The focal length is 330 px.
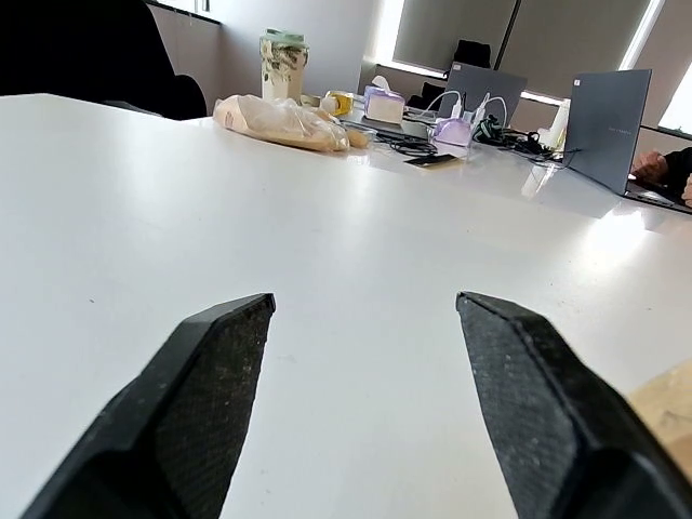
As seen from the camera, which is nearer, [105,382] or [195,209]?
[105,382]

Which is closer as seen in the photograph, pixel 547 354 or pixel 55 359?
pixel 547 354

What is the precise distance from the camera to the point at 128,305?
164mm

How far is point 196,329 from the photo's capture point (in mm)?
68

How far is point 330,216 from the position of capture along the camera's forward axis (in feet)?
1.03

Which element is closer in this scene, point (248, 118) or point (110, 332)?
point (110, 332)

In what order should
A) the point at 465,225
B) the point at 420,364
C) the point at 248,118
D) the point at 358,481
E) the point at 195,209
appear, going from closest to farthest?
the point at 358,481 < the point at 420,364 < the point at 195,209 < the point at 465,225 < the point at 248,118

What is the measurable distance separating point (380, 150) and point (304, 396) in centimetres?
59.8

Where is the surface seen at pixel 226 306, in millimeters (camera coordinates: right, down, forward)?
(-33, 7, 85)

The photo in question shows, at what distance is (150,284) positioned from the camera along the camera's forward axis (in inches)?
7.10

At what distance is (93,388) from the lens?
0.403 feet

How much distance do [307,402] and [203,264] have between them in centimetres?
12.0

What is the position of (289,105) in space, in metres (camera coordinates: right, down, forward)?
(-0.108, -0.289, 0.542)

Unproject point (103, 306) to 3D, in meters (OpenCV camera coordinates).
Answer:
(-0.122, 0.013, 0.159)

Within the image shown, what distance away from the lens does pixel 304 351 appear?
159mm

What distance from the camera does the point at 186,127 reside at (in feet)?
1.65

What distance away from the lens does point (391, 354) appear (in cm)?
17.0

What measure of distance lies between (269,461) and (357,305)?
0.10 meters

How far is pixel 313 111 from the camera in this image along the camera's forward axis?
0.58 meters

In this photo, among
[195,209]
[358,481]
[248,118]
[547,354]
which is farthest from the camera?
[248,118]

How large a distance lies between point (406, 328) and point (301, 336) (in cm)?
6.2

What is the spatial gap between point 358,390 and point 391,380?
0.062 ft

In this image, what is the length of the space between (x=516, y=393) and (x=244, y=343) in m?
0.06
